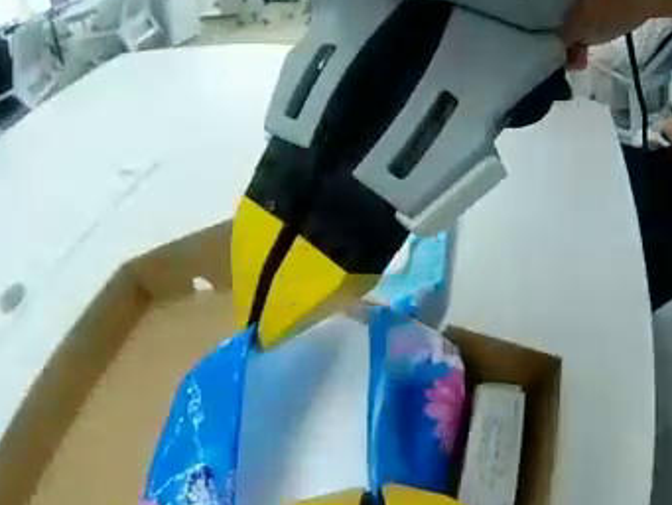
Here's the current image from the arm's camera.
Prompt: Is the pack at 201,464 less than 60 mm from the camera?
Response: No

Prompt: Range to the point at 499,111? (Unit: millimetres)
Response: 95 mm

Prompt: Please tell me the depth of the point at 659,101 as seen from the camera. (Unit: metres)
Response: 1.272 m

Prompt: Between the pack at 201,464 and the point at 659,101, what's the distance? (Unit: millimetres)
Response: 1938 mm

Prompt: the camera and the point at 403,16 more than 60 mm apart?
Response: Yes

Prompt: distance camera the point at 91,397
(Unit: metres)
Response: 0.249 m

